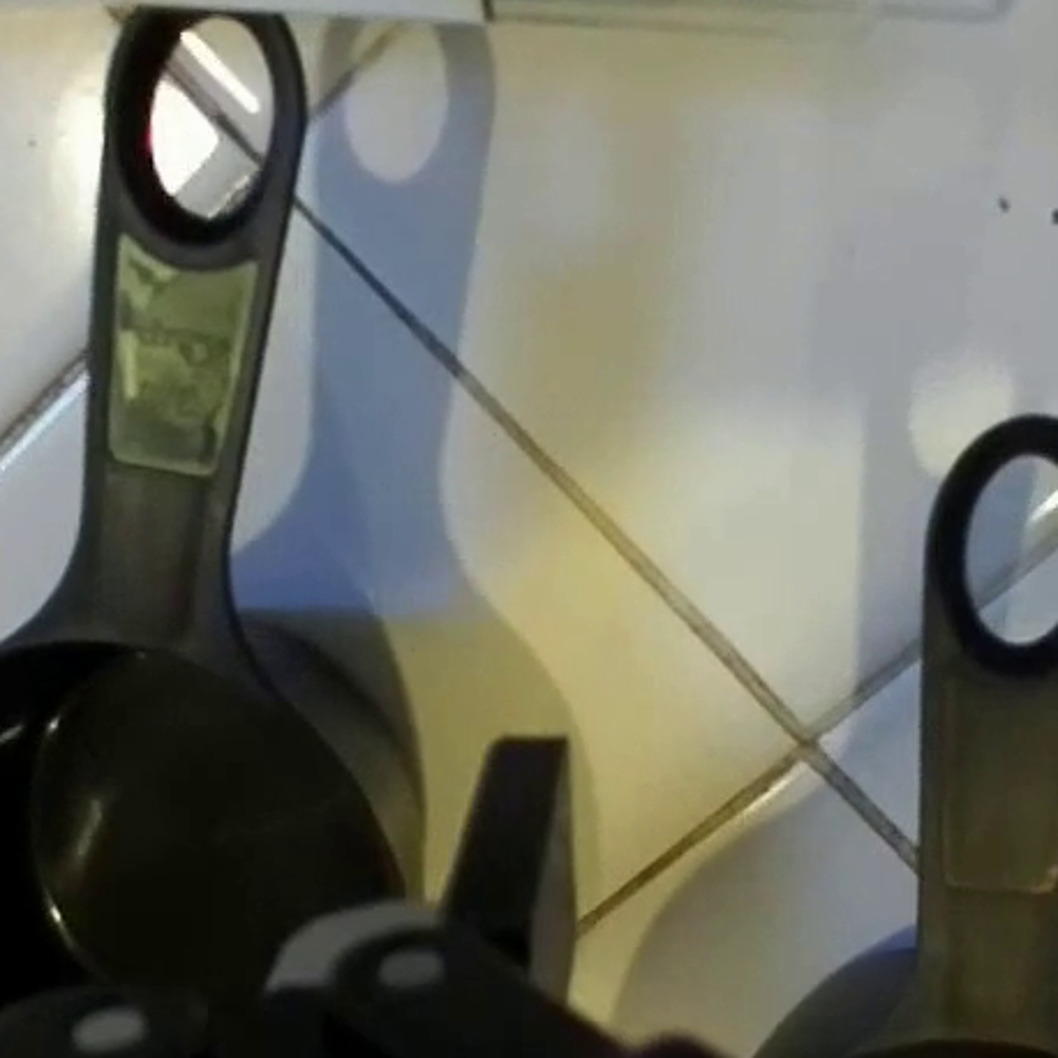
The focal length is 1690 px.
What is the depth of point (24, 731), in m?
0.243
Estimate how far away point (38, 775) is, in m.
0.250
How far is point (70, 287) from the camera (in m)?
0.229
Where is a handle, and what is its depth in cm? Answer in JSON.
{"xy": [179, 262], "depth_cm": 19.1}
